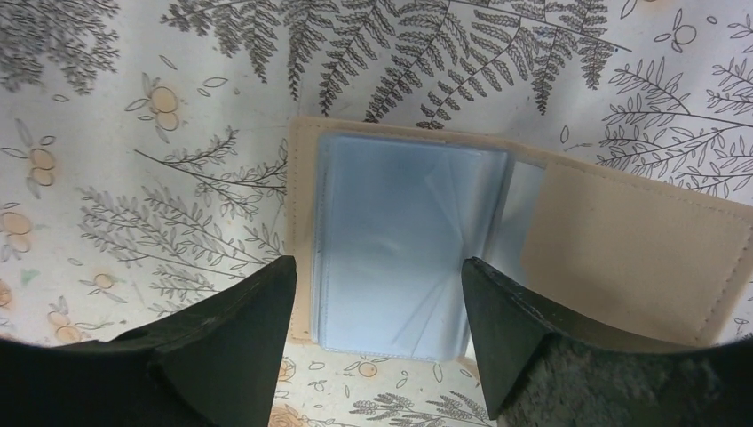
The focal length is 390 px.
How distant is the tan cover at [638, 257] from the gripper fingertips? It measures 85 millimetres.
